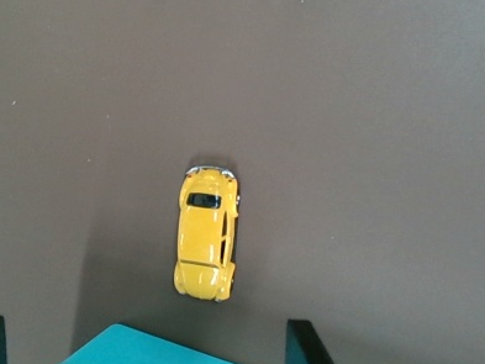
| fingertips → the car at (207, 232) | 8 inches |
